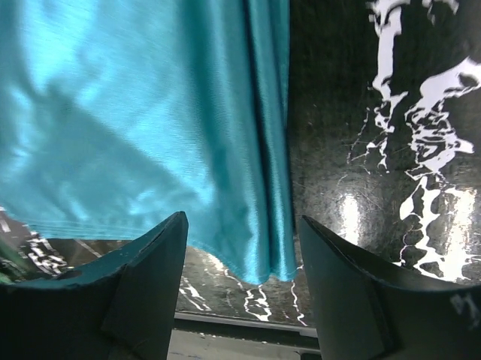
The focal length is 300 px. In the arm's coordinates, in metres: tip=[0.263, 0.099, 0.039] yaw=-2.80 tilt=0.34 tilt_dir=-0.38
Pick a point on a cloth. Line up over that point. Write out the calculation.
Cloth: pixel (144, 106)
Where the gripper would land: (245, 206)
Offset right in the image ≈ -0.055 m
Offset up in the image ≈ 0.047 m
Image right, in the arm's axes = (cos(yaw), sin(yaw)) = (cos(-2.80), sin(-2.80)) = (-0.942, -0.335)
Image up, in the arm's axes = (-sin(yaw), cos(yaw)) = (0.335, -0.942)
Move = offset right × image right + offset up × image up = -0.055 × (-0.942, -0.335) + 0.047 × (0.335, -0.942) = (0.068, -0.026) m
New position = tip + move = (0.263, 0.099) + (0.068, -0.026) = (0.331, 0.073) m
Distance to move = √(0.068² + (-0.026)²) = 0.073 m
Lined up before moving (within 0.02 m)? 0.073 ≥ 0.02, so no
